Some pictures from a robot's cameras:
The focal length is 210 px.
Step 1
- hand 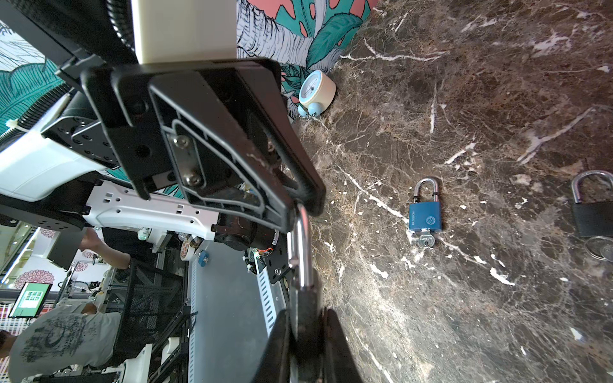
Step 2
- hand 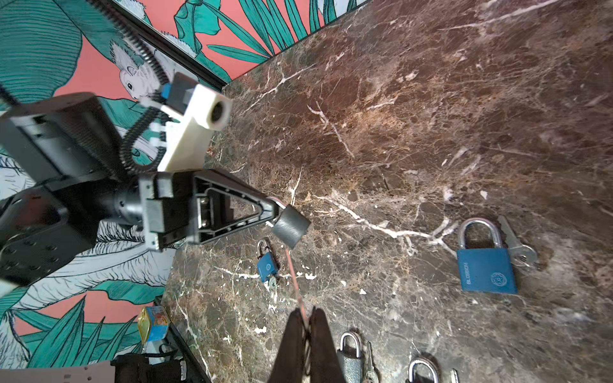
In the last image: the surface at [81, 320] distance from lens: 58.7cm.
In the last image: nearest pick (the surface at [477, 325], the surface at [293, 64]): The surface at [477, 325].
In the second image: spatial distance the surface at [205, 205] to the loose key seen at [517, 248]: 28.1cm.
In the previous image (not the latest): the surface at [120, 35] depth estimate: 13.2cm.
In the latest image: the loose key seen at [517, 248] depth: 18.5cm.
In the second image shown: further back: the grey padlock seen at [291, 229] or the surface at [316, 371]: The grey padlock seen at [291, 229].
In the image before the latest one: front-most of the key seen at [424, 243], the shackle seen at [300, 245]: The shackle.
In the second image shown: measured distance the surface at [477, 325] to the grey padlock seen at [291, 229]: 18.6cm.
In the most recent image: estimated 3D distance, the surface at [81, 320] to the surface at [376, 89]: 89.9cm.
